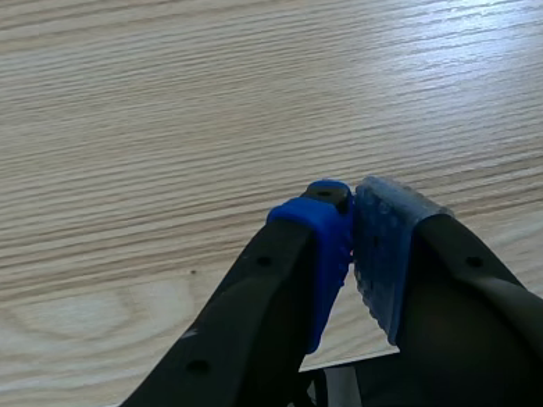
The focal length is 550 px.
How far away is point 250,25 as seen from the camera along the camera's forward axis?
0.620 ft

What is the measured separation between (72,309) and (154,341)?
0.03 metres

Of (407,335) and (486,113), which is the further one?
(486,113)

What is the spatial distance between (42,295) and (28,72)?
7.6 centimetres

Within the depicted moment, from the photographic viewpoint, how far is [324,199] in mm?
111

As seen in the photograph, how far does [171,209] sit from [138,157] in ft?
0.07

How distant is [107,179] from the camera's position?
0.18m

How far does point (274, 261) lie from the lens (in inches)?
3.60

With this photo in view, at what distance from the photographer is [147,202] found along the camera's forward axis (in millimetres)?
181

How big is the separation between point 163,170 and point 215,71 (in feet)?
0.12

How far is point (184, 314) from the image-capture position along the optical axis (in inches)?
6.85

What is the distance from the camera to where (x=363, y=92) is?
0.18 m

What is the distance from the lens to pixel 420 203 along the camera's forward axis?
4.11 inches

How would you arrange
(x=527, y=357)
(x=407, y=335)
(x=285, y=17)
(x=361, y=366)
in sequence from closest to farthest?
(x=527, y=357) → (x=407, y=335) → (x=361, y=366) → (x=285, y=17)

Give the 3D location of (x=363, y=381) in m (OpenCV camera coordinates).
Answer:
(0.028, 0.054, 0.167)

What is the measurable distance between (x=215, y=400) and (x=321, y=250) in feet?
0.15

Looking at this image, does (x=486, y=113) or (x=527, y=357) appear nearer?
(x=527, y=357)

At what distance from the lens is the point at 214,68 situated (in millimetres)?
187

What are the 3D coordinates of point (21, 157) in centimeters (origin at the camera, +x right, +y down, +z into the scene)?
(-8.3, -1.5, 18.6)

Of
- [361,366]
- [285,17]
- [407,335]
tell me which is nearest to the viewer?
[407,335]

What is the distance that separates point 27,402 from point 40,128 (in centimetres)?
8.7

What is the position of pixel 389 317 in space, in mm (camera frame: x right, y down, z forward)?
(24, 23, 112)
